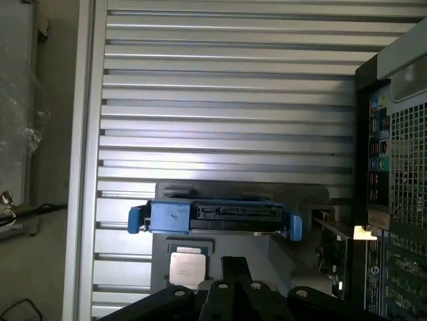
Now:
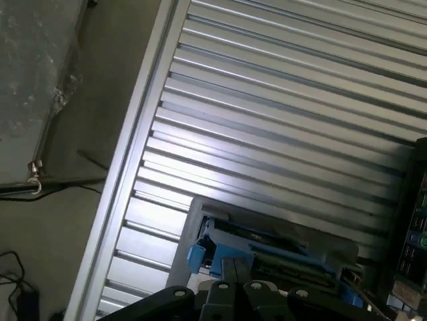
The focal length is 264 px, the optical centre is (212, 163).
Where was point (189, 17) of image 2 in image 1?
[110, 13]
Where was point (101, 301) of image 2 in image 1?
[93, 307]
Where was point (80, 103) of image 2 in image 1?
[55, 137]
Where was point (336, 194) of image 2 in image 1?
[294, 144]
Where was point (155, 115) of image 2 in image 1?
[101, 114]
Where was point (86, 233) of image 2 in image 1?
hidden
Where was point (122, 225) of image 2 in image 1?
[95, 227]
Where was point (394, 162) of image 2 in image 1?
[342, 99]
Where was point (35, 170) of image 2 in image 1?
[6, 201]
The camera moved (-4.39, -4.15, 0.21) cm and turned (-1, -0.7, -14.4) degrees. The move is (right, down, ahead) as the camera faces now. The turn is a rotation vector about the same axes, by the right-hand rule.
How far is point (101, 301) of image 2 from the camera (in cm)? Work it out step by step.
Same point in image 1: (93, 307)
Lens distortion: small
Corrected for the turn = (93, 307) rotated by (1, 0.7, 14.4) degrees = (67, 267)
Disparity in x = 67 − 101 = -34 px
Pixels from centre = 67 − 212 = -145 px
Depth = (focal length × move right − pixels from centre × move ahead) ÷ disparity = (264 × (-4.39) − (-145) × 0.21) ÷ (-34) = (-1158.96 − (-30.45)) ÷ (-34) = -1128.51 ÷ (-34) = 33.2 cm
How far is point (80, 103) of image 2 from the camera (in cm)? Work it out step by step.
Same point in image 1: (55, 137)
Lens distortion: small
Corrected for the turn = (55, 137) rotated by (1, 0.7, 14.4) degrees = (71, 95)
Disparity in x = 71 − 80 = -9 px, too small to triangulate
Depth by eye ≈ 120.2 cm
